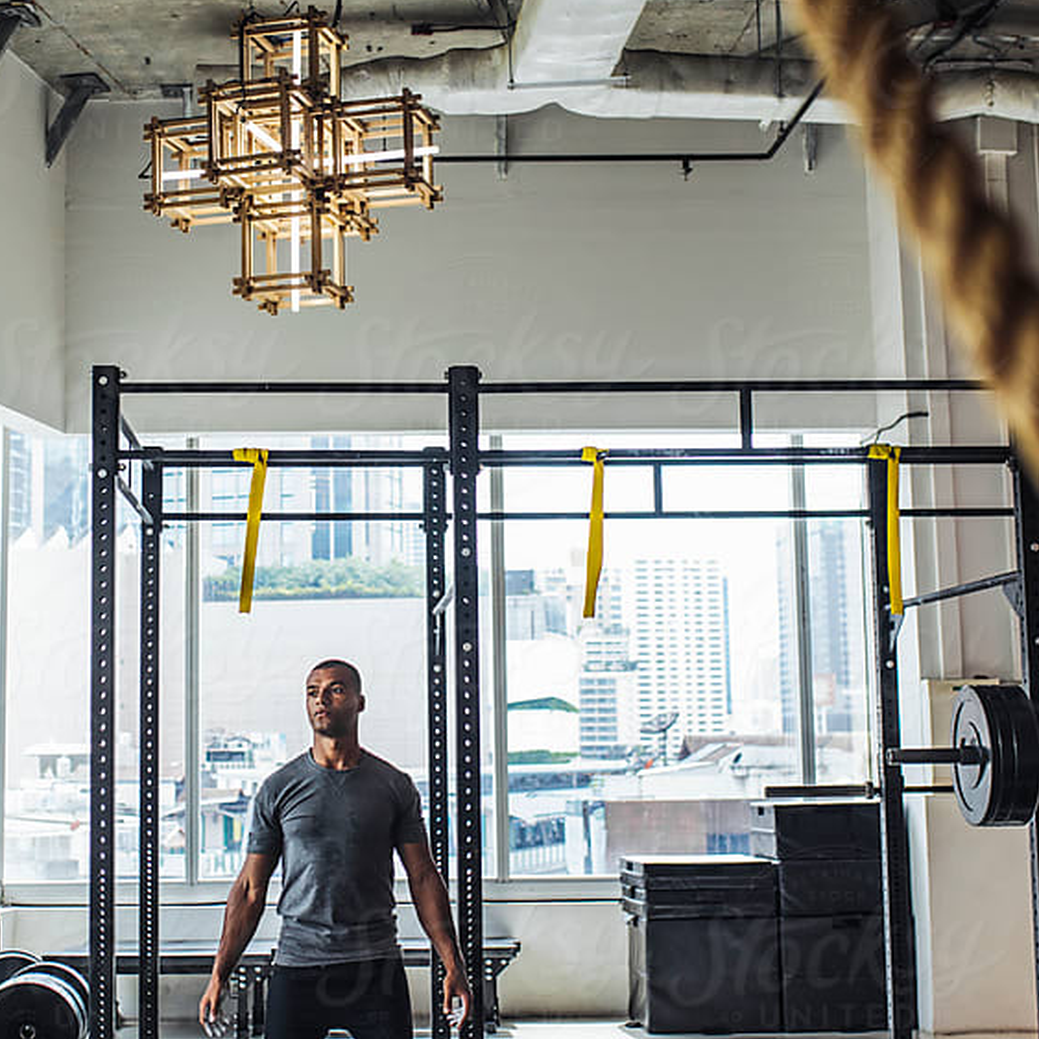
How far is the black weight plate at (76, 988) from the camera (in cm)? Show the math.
Edges: (41, 954), (88, 1009)
Real size: about 29.1 cm
Size in pixels = sqrt((88 - 41)^2 + (1009 - 954)^2) = 72 px
Focal length: about 1760 px
Depth = focal length * real size / size in pixels = 1760 * 29.1 / 72 = 711.3 cm
